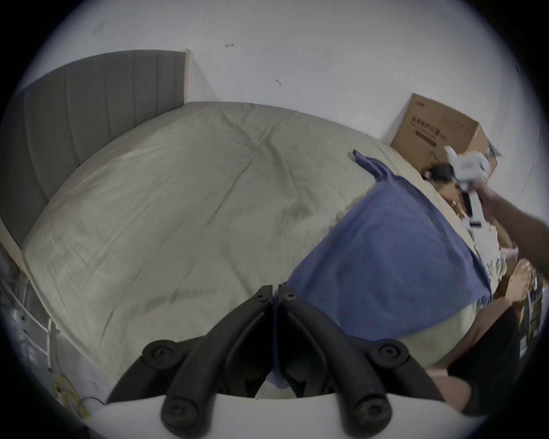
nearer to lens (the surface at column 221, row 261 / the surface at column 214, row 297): The surface at column 214, row 297.
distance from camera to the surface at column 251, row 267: 16 cm.
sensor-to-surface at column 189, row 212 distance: 20 cm.
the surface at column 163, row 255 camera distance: 15 cm.
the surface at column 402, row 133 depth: 84 cm.
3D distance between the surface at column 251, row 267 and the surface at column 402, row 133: 135 cm.
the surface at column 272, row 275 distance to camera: 16 cm.
